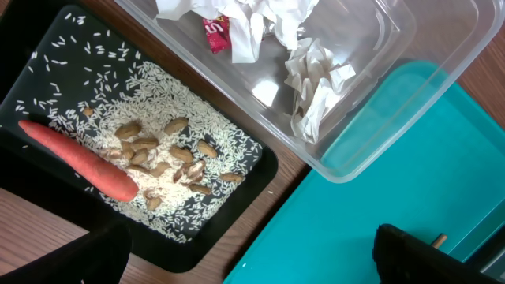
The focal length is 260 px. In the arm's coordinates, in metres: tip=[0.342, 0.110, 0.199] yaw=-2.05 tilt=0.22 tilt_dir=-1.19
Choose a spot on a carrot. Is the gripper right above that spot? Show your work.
Carrot: at (79, 160)
Where the gripper would land: (225, 121)
Offset right in the picture ≈ -0.153 m
Offset up in the picture ≈ -0.035 m
Picture right, in the arm's axes = (cos(yaw), sin(yaw)) = (cos(-2.05), sin(-2.05)) = (-0.461, -0.887)
Picture up, in the arm's axes = (-sin(yaw), cos(yaw)) = (0.887, -0.461)
Move = offset right * picture right + offset up * picture up = -0.153 * (-0.461, -0.887) + (-0.035) * (0.887, -0.461) = (0.039, 0.152) m
Goal = tip + move = (0.342, 0.110) + (0.039, 0.152) = (0.381, 0.262) m
Distance to move = sqrt(0.039^2 + 0.152^2) = 0.157 m
Lined up (within 0.02 m)? 0.157 >= 0.02, so no
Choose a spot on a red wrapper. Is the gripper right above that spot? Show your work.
Red wrapper: at (216, 33)
Where the gripper would land: (225, 121)
Offset right in the picture ≈ -0.009 m
Offset up in the picture ≈ 0.088 m
Picture right, in the arm's axes = (cos(yaw), sin(yaw)) = (cos(-2.05), sin(-2.05)) = (-0.461, -0.887)
Picture up, in the arm's axes = (-sin(yaw), cos(yaw)) = (0.887, -0.461)
Move = offset right * picture right + offset up * picture up = -0.009 * (-0.461, -0.887) + 0.088 * (0.887, -0.461) = (0.082, -0.033) m
Goal = tip + move = (0.342, 0.110) + (0.082, -0.033) = (0.424, 0.077) m
Distance to move = sqrt(0.082^2 + (-0.033)^2) = 0.088 m
Lined up (within 0.02 m)? 0.088 >= 0.02, so no
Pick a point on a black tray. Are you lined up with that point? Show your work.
Black tray: at (261, 170)
Where the gripper would land: (225, 121)
Offset right in the picture ≈ 0.040 m
Offset up in the picture ≈ -0.059 m
Picture right, in the arm's axes = (cos(yaw), sin(yaw)) = (cos(-2.05), sin(-2.05)) = (-0.461, -0.887)
Picture up, in the arm's axes = (-sin(yaw), cos(yaw)) = (0.887, -0.461)
Move = offset right * picture right + offset up * picture up = 0.040 * (-0.461, -0.887) + (-0.059) * (0.887, -0.461) = (-0.071, -0.008) m
Goal = tip + move = (0.342, 0.110) + (-0.071, -0.008) = (0.271, 0.102) m
Distance to move = sqrt((-0.071)^2 + (-0.008)^2) = 0.071 m
Lined up (within 0.02 m)? 0.071 >= 0.02, so no
